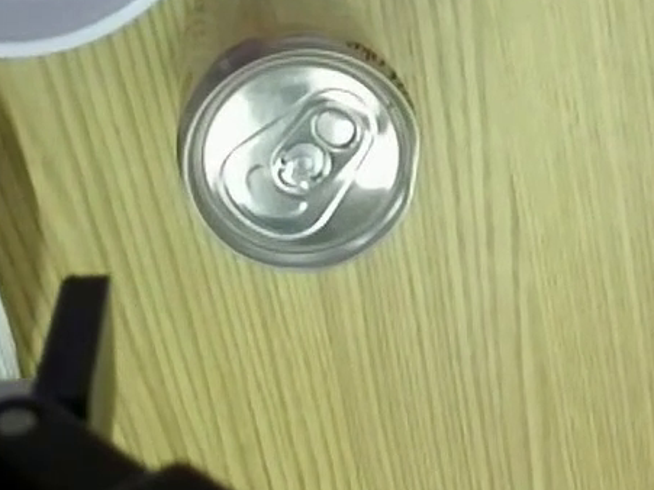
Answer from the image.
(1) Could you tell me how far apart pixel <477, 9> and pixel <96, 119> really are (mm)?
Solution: 126
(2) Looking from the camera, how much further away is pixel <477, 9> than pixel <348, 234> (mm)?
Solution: 87
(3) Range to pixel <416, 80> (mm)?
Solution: 346
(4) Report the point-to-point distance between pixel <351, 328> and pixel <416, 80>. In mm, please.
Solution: 92
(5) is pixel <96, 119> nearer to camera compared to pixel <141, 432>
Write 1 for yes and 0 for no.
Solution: 1
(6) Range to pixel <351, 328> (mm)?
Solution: 380
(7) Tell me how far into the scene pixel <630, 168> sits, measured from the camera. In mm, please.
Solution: 368
